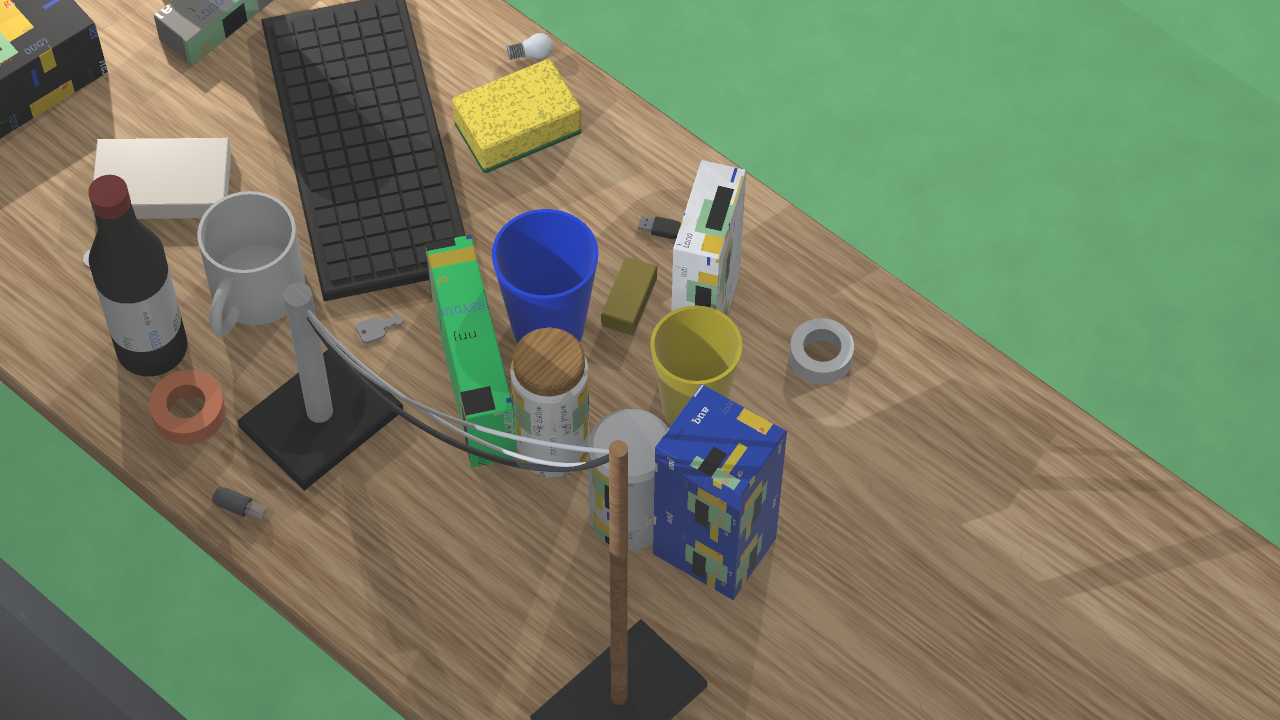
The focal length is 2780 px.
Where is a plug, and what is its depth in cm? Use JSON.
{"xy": [239, 504], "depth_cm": 224.5}
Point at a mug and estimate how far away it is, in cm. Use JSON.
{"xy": [249, 259], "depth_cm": 237.6}
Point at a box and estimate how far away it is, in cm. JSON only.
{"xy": [470, 344], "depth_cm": 224.3}
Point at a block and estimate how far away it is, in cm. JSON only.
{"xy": [629, 296], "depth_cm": 233.9}
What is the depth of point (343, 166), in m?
2.412
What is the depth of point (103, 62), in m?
2.466
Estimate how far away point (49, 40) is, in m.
2.408
